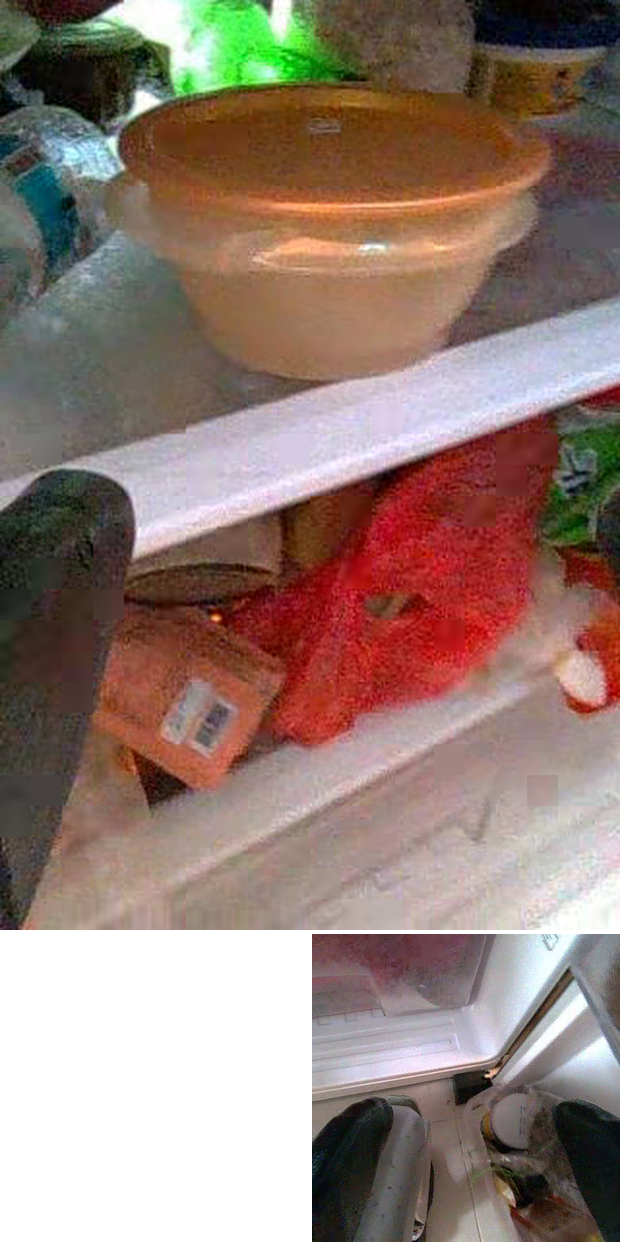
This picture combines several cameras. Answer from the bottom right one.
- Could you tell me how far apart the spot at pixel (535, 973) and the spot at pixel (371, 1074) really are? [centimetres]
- 34.1 centimetres
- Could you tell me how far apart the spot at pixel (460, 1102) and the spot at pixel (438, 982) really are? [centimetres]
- 25.4 centimetres
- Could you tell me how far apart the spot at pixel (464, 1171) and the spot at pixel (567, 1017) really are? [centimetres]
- 41.4 centimetres
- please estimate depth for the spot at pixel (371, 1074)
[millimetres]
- 481 millimetres
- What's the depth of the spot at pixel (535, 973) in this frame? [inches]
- 10.6 inches
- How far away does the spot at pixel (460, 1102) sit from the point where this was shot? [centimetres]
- 57.2 centimetres
